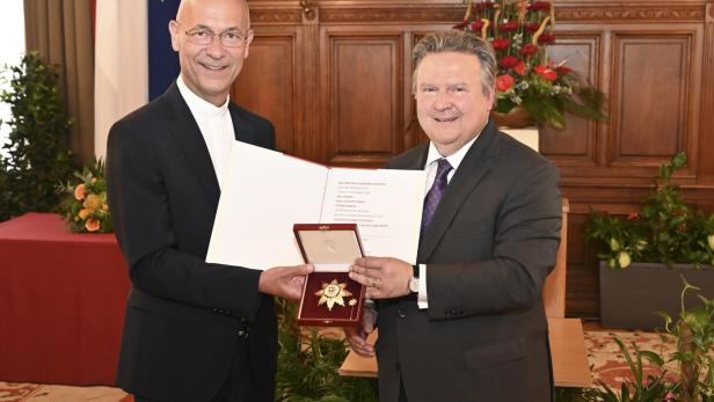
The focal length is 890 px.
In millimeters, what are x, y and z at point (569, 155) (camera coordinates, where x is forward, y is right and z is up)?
(6078, 1448, 308)

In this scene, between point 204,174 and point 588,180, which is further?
point 588,180

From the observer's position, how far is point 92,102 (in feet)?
20.3

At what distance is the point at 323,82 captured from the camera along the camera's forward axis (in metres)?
6.18

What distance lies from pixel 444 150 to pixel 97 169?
3276 millimetres

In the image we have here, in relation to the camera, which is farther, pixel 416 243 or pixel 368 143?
pixel 368 143

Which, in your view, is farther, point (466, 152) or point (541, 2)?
point (541, 2)

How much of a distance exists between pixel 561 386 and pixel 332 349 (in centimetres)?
128

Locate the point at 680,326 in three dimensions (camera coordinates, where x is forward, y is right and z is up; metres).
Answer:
(3.11, 1.13, -0.44)

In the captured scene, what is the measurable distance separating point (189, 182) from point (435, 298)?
0.70 m

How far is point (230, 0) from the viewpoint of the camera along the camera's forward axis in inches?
92.3

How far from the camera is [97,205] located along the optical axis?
4.86 meters

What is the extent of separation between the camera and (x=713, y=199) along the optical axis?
594cm

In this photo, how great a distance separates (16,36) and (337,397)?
4.32m

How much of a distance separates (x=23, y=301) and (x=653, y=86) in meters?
4.13

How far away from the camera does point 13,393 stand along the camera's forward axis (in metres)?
4.70

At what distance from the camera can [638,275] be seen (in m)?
5.75

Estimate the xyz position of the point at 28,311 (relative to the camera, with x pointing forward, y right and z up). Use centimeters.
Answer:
(470, -173, -58)

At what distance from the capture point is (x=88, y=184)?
500 centimetres

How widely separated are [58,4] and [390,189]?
4.71 meters

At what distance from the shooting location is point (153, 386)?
2359 millimetres
